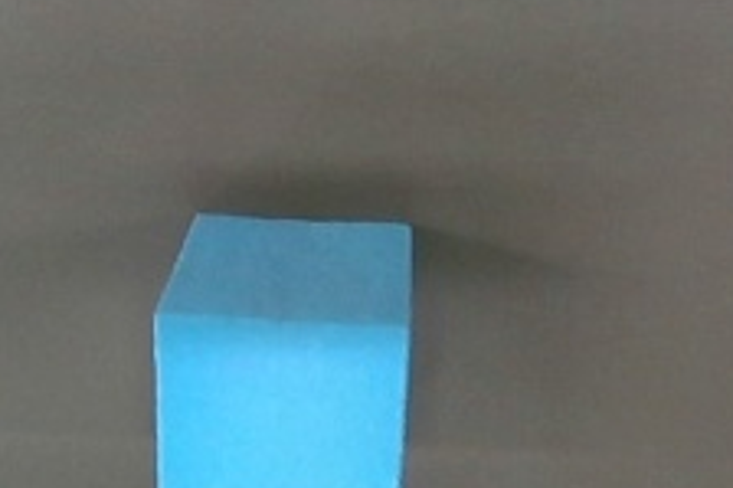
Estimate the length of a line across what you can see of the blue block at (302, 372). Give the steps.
Actual size ≈ 6.0 cm
Endpoints: (154, 366), (409, 378)
Apparent size = √((409 - 154)² + (378 - 366)²) = 255 px
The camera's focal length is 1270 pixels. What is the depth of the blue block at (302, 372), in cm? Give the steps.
Depth = focal length · actual size / apparent size = 1270 · 6.0 / 255 = 29.9 cm
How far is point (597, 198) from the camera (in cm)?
35.3
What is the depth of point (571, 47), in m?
0.338
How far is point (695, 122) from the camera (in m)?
0.345
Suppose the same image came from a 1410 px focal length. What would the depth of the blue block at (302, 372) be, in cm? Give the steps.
Depth = focal length · actual size / apparent size = 1410 · 6.0 / 255 = 33.2 cm
